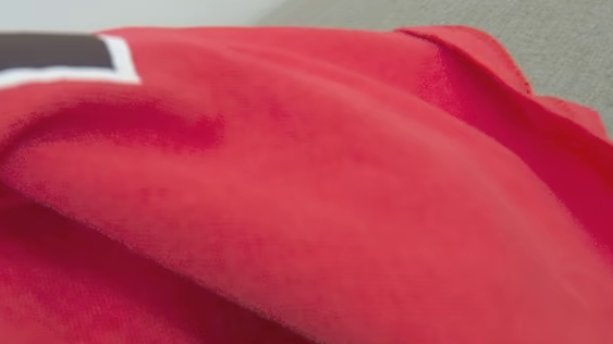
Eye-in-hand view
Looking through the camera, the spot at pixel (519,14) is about 36 centimeters away.
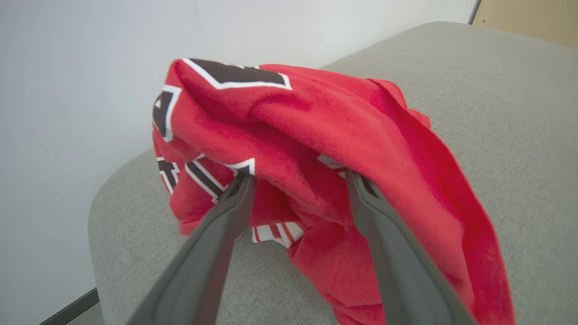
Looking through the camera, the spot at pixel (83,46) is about 26 centimeters away.
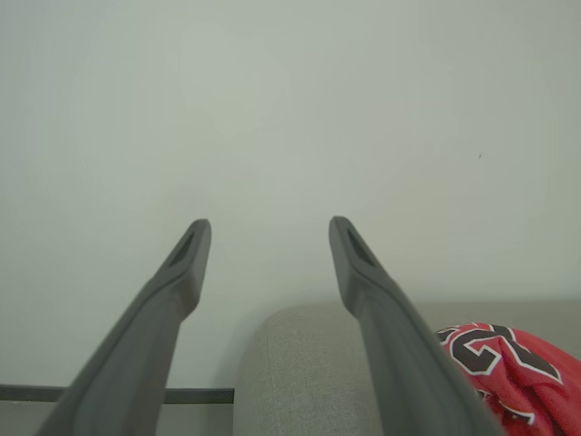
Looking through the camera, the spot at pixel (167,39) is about 35 centimeters away.
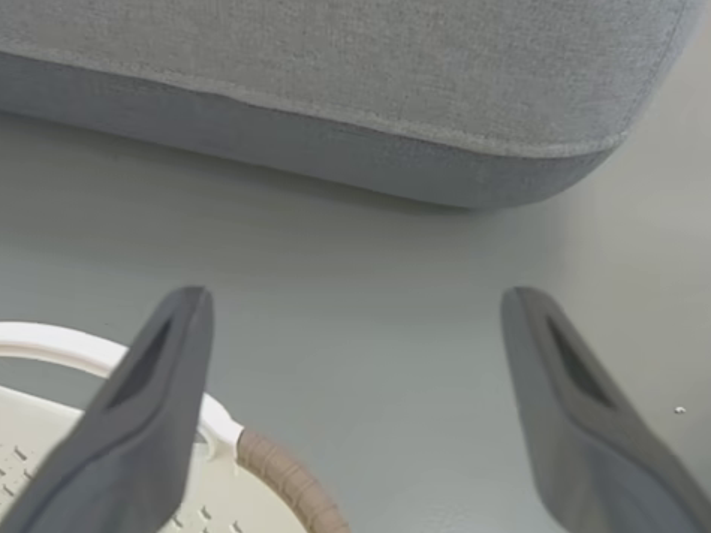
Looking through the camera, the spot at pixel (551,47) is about 35 centimeters away.
